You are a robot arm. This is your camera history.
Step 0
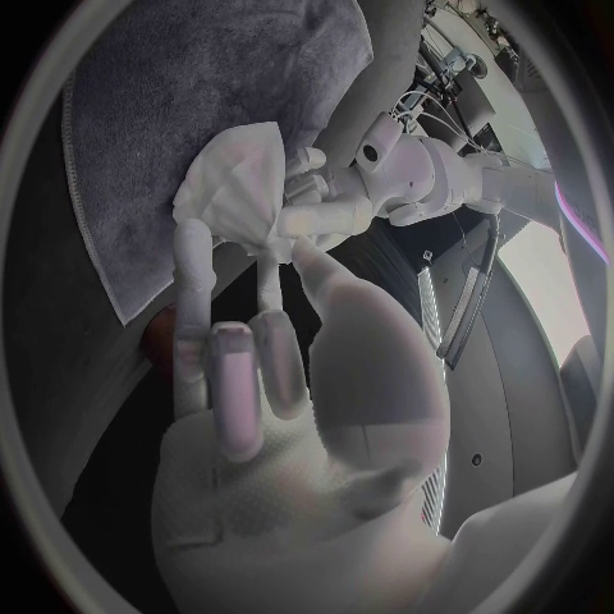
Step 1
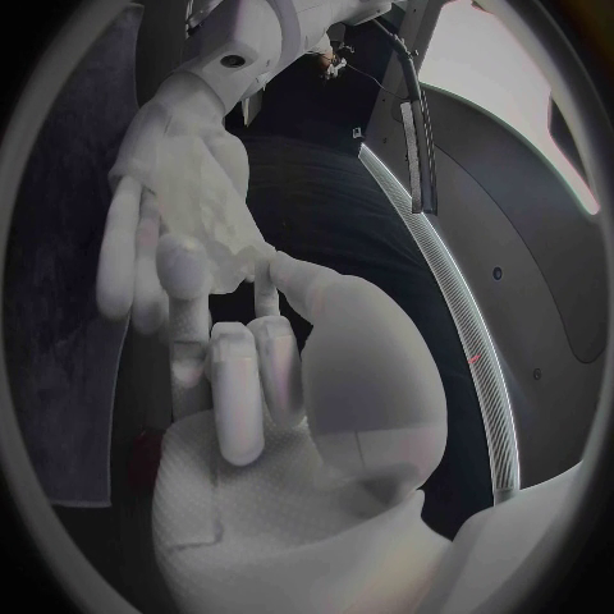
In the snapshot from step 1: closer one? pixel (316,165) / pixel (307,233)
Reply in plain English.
Of pixel (316,165) and pixel (307,233), the camera is closer to pixel (307,233).

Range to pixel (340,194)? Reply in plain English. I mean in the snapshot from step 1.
From the lens, pixel (340,194) is about 149.7 centimeters away.

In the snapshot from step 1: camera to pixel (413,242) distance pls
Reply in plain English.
The distance from the camera to pixel (413,242) is 145.7 centimeters.

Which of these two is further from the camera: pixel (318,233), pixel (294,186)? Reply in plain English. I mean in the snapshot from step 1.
Ranking pixel (318,233) and pixel (294,186) by depth, the farther comes out as pixel (294,186).

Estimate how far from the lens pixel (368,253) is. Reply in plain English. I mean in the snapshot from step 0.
Measured from the camera, pixel (368,253) is 170.1 centimeters away.

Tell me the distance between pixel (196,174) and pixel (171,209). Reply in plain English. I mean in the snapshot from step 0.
Measured in 3D, the distance from pixel (196,174) to pixel (171,209) is 4.1 centimeters.

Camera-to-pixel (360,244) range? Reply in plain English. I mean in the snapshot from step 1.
Seen from the camera, pixel (360,244) lies at a depth of 123.8 centimeters.

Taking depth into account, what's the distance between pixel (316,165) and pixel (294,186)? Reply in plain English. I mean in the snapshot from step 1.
The vector from pixel (316,165) to pixel (294,186) has a length of 54.7 centimeters.

